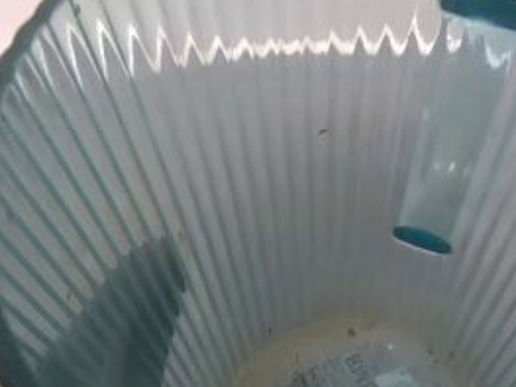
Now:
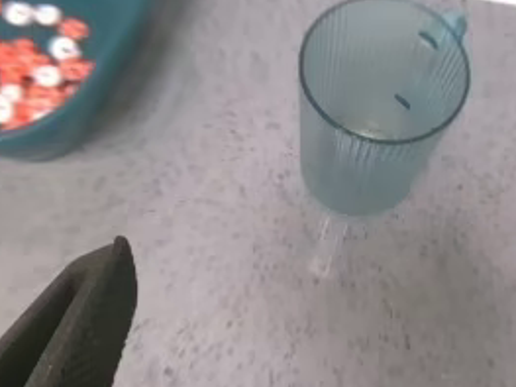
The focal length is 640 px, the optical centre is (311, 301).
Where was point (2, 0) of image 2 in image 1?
out of view
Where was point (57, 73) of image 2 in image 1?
out of view
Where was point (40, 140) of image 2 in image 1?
out of view
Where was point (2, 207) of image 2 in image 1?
out of view
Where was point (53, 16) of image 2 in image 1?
out of view
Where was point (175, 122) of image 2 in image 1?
out of view
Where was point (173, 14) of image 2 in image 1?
out of view
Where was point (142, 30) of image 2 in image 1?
out of view
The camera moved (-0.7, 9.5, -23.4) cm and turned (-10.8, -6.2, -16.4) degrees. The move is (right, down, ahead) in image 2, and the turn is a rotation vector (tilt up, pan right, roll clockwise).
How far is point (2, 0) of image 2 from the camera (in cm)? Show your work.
In image 1: out of view, so can't triangulate
Depth by eye ≈ 42.1 cm
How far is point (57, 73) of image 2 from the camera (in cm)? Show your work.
In image 1: out of view, so can't triangulate
Depth by eye ≈ 40.5 cm
